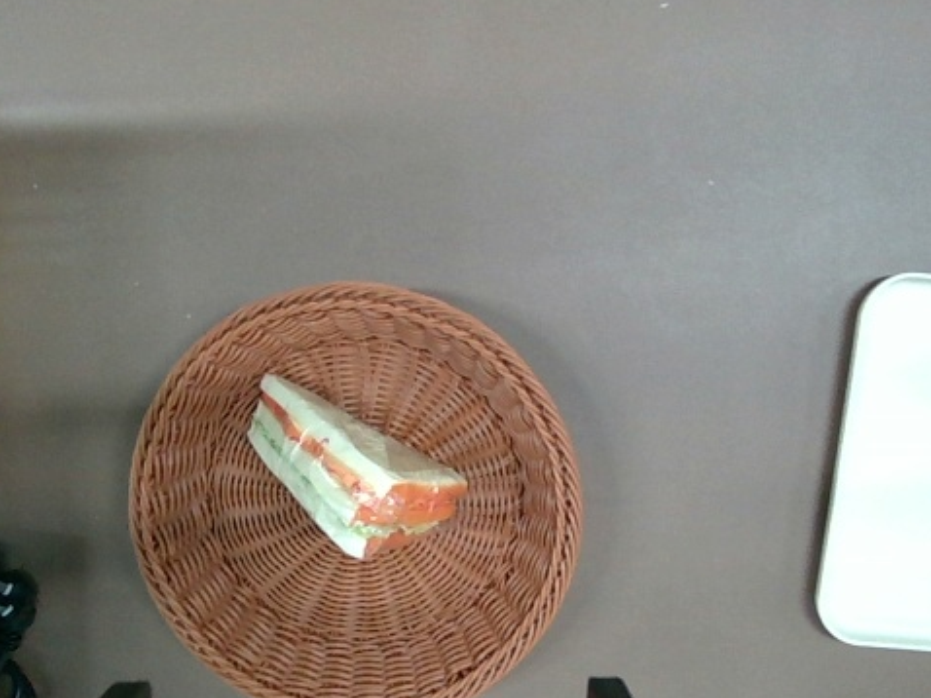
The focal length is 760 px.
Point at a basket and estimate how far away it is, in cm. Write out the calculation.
Location: (316, 619)
Edges: (131, 504), (581, 504)
Span in pixels = 581 − 131 = 450 px
True span ≈ 29.4 cm
Distance from the camera = focal length × true span ÷ span in pixels = 760 × 29.4 ÷ 450 = 49.7 cm
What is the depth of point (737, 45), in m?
0.506
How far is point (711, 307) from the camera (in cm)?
52.3
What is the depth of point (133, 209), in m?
0.523
